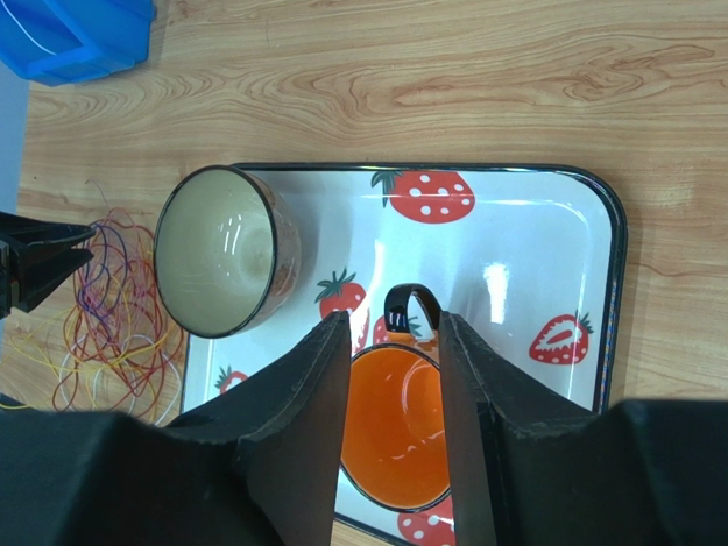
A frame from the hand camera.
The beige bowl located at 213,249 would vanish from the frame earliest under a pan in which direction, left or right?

Right

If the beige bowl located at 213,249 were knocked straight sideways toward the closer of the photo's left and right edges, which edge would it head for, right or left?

Left

